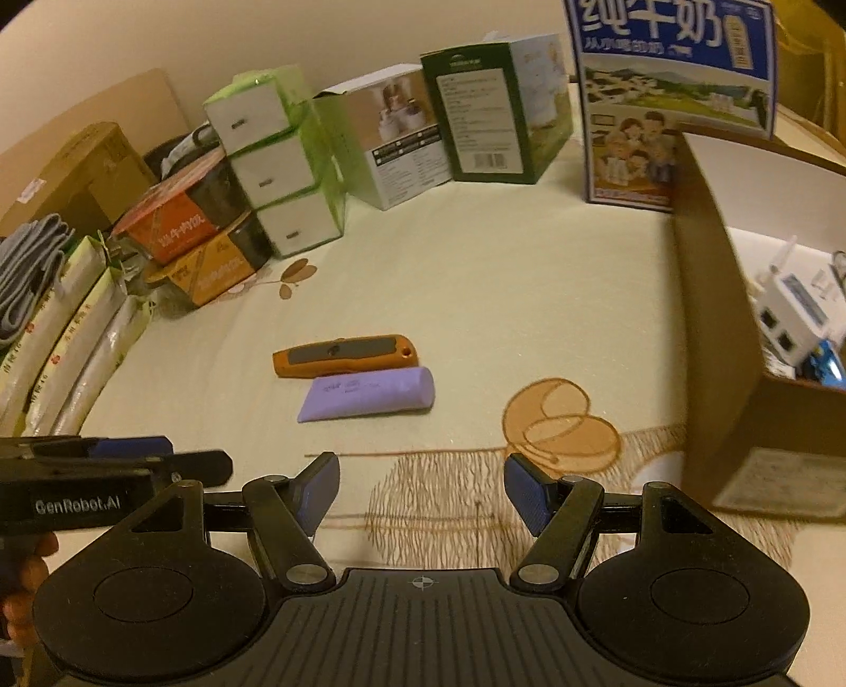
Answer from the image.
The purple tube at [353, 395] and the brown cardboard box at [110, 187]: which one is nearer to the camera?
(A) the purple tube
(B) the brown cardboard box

A

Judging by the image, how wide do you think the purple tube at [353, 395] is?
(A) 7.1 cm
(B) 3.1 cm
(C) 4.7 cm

B

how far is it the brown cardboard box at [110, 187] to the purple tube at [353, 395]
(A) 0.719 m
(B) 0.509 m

A

